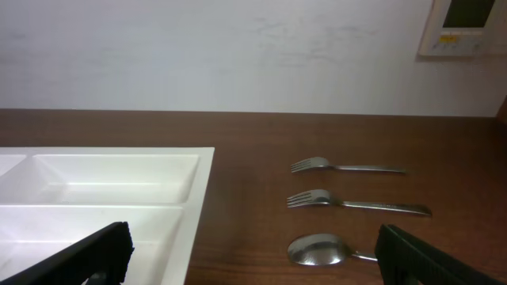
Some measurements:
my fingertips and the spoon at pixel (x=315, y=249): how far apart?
22.1cm
